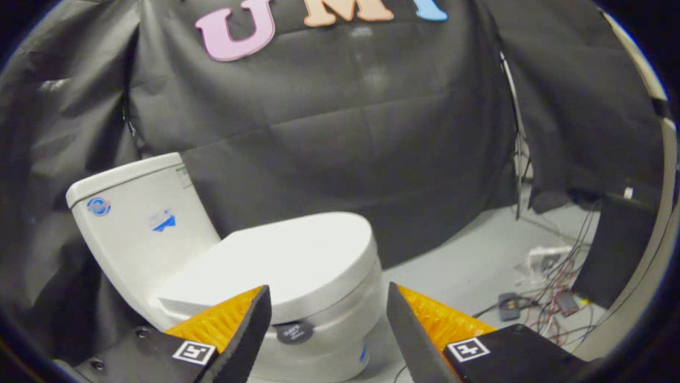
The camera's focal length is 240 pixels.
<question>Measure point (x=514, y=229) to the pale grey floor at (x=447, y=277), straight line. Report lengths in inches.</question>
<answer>approx. 16.2 inches</answer>
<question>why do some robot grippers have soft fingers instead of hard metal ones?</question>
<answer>soft fingers can bend around an object's shape and hold it without damaging it.</answer>
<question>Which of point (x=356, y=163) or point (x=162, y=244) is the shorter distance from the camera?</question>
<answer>point (x=162, y=244)</answer>
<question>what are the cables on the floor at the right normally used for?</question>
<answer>carrying power or data</answer>
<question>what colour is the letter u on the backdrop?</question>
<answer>the letter u is pink.</answer>
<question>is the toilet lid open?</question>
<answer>no, the lid is closed.</answer>
